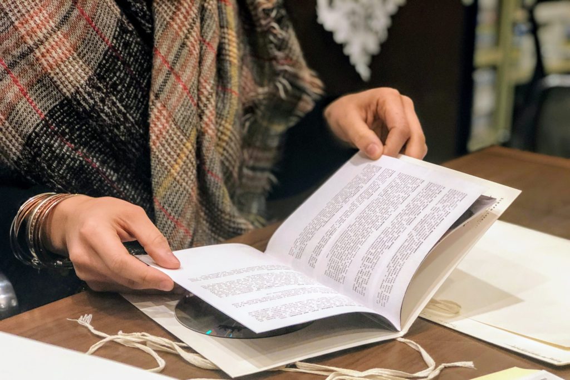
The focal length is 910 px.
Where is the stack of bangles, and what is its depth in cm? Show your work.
Position in the image: (34, 232)
Edge pixels: (35, 267), (38, 194)
Span in pixels = √((38 − 35)² + (267 − 194)²) = 73 px
Real span ≈ 6.0 cm
Distance = focal length × real span / span in pixels = 910 × 6.0 / 73 = 74.8 cm
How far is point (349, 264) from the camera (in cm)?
66.9
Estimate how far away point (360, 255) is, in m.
0.668
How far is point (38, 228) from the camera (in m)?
0.738
